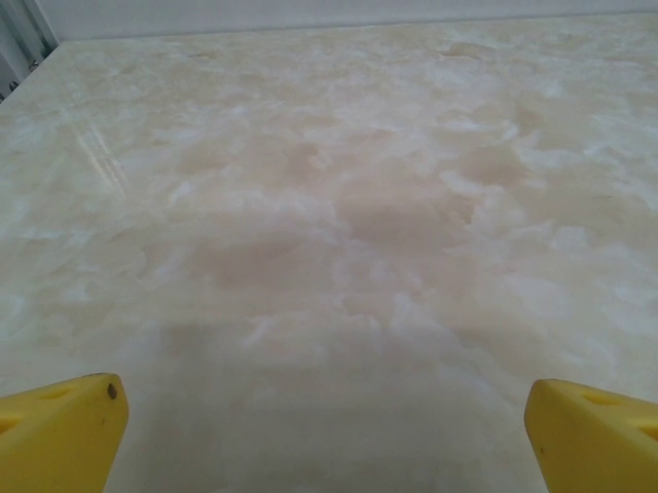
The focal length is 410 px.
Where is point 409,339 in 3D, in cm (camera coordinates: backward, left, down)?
(-16.6, -3.6, 3.7)

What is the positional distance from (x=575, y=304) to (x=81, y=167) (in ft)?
0.935

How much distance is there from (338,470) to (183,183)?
177 mm

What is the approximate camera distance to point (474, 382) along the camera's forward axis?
0.152 meters

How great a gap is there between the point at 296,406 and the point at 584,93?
27.9 centimetres

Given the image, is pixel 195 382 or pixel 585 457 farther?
pixel 195 382

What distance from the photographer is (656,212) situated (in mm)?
201

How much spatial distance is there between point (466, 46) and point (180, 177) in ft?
0.827

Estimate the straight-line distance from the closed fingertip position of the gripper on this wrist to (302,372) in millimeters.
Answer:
68

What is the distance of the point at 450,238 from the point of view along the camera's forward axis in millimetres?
199

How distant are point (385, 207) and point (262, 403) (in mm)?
116

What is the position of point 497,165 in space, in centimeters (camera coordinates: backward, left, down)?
(-23.1, -10.0, -4.8)

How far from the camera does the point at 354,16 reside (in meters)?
0.389

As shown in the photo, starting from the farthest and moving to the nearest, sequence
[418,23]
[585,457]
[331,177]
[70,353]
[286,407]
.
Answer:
[418,23] → [331,177] → [70,353] → [286,407] → [585,457]

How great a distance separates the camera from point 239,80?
315 millimetres

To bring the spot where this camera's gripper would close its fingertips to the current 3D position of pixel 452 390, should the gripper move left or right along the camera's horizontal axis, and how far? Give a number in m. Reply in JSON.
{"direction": "right", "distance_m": 0.048}

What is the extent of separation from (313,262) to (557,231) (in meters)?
0.121

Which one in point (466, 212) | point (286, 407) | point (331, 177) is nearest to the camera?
point (286, 407)

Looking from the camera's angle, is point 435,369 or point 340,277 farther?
point 340,277

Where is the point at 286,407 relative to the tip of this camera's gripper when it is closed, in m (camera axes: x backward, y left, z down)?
(-0.057, 0.014, 0.025)

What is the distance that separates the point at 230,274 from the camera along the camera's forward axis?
0.193 metres

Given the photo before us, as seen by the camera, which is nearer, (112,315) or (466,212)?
(112,315)

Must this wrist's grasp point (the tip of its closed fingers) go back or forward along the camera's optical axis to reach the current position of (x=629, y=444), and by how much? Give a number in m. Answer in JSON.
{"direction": "back", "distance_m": 0.030}

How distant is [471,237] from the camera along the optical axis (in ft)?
0.651

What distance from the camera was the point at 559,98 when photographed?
27.1 centimetres

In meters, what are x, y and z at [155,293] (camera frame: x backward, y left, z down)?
(-0.189, 0.078, 0.020)

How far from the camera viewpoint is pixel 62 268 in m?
0.202
